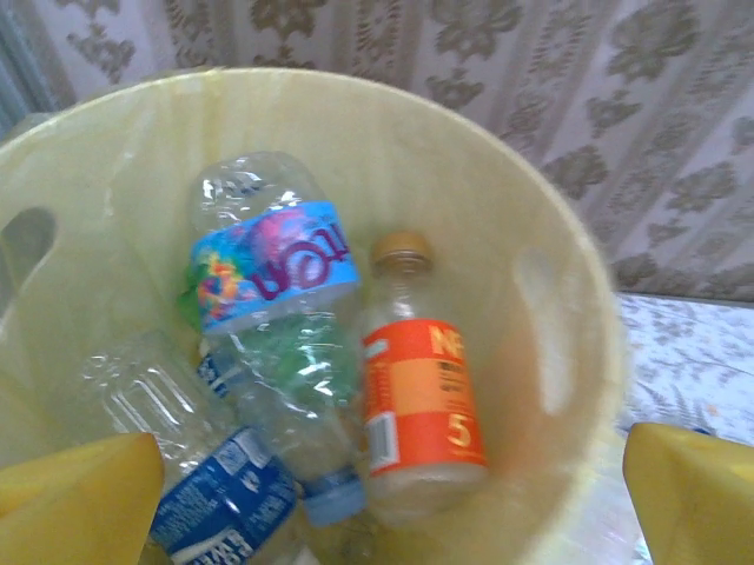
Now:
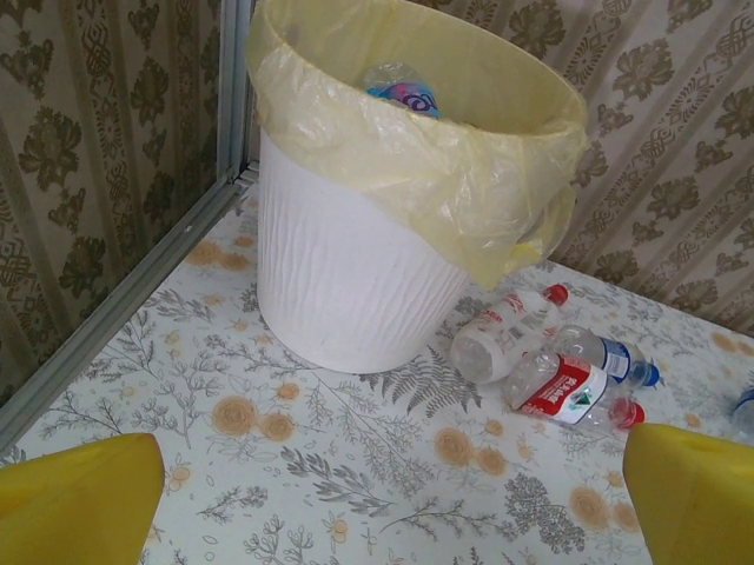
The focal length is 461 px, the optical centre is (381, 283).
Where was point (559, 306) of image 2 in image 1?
hidden
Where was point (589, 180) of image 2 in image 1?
[585, 191]
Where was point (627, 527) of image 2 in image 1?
out of view
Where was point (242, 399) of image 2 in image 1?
out of view
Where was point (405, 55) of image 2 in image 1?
[270, 147]
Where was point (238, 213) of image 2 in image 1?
hidden
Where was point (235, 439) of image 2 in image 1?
out of view
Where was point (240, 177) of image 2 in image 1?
hidden
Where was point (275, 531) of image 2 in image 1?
out of view
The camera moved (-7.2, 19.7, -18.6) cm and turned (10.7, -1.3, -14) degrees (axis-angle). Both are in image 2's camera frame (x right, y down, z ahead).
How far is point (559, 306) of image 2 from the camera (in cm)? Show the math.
Same point in image 1: hidden, so can't triangulate
Depth by eye: about 66.4 cm
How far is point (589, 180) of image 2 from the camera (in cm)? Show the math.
Same point in image 1: (585, 191)
Lens distortion: small
With the camera's turn undone = (585, 191) rotated by (-10.7, 1.3, 14) degrees = (601, 330)
Shift in y = 330 - 180 = 150 px
Pixels from centre = 330 - 283 = 47 px
Depth = (focal length * move down - pixels from centre * move ahead) / shift = (461 * 19.7 - 47 * (-18.6)) / 150 = (9081.7 - (-874.2)) / 150 = 9955.9 / 150 = 66.4 cm
